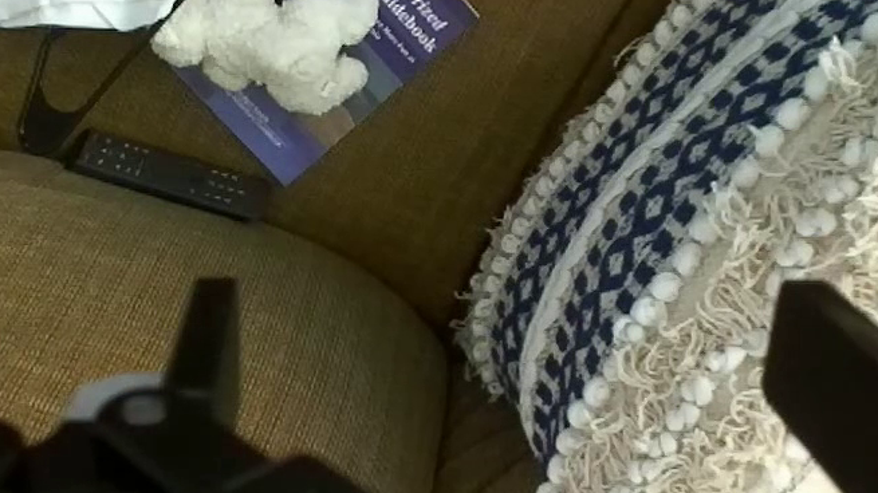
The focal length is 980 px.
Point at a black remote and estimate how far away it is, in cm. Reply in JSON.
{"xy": [130, 165], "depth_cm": 91.6}
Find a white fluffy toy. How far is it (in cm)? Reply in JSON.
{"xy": [268, 44], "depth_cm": 79.8}
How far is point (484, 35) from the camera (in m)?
0.851
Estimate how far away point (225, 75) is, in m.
0.854
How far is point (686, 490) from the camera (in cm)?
53.0
